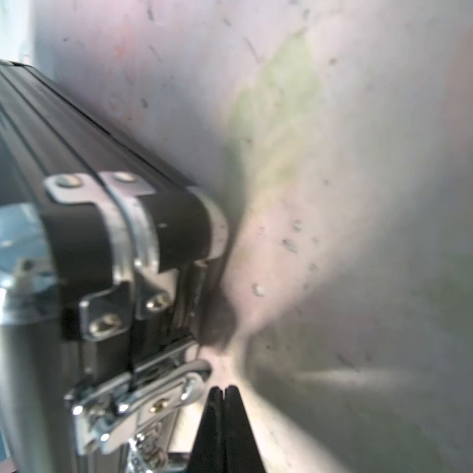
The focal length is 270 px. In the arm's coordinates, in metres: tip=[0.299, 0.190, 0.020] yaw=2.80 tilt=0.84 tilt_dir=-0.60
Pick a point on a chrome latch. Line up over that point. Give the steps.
Chrome latch: at (148, 401)
Where the gripper would land: (242, 381)
Gap right in the image ≈ -0.006 m
Gap up in the image ≈ 0.011 m (measured in the arm's xy plane; from this camera angle, the point appears below the landing spot)
Image right, in the arm's axes = (cos(yaw), sin(yaw)) = (cos(2.80), sin(2.80)) = (-0.942, 0.335)
Image up, in the arm's axes = (-sin(yaw), cos(yaw)) = (-0.335, -0.942)
Move = gap right * image right + gap up * image up = -0.006 * (-0.942, 0.335) + 0.011 * (-0.335, -0.942) = (0.002, -0.012) m
Goal = tip + move = (0.299, 0.190) + (0.002, -0.012) = (0.301, 0.178) m
Distance to move = sqrt(0.002^2 + (-0.012)^2) = 0.012 m
Already lined up (within 0.02 m)? 0.012 < 0.02, so yes
